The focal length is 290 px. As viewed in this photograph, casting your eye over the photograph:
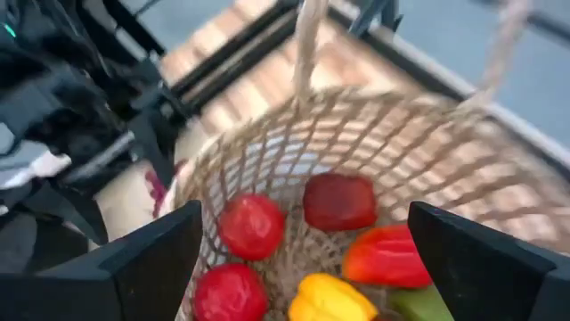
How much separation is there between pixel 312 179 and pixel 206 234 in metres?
0.147

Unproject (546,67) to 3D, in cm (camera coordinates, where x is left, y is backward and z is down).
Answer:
(-106.5, -115.6, -38.6)

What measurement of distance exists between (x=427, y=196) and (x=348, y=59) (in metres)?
0.259

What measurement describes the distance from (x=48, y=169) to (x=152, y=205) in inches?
8.24

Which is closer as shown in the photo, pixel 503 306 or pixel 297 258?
pixel 503 306

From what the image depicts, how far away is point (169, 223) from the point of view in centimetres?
8.4

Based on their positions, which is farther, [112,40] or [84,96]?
[112,40]

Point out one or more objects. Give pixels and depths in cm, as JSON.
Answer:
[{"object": "produce", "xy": [354, 246], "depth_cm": 31.4}]

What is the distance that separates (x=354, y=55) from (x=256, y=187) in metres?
0.269

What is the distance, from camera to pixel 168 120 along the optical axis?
12.38 inches

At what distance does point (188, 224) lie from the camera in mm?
90

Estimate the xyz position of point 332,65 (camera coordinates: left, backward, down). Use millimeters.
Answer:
(-81, -472, -159)

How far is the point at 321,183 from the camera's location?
0.337 m

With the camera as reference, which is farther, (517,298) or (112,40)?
(112,40)

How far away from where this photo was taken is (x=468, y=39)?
51.32 inches

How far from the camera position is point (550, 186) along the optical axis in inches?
6.70

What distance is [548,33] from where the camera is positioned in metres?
1.202

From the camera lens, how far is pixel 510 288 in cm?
6.6
